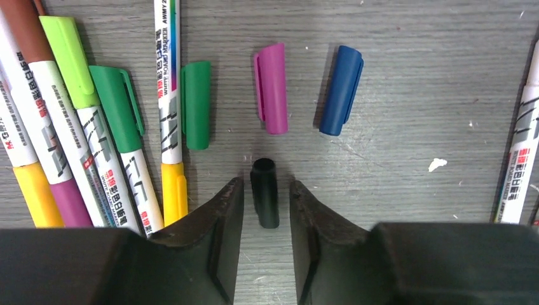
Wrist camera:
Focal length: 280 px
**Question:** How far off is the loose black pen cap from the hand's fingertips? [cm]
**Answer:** 0.8 cm

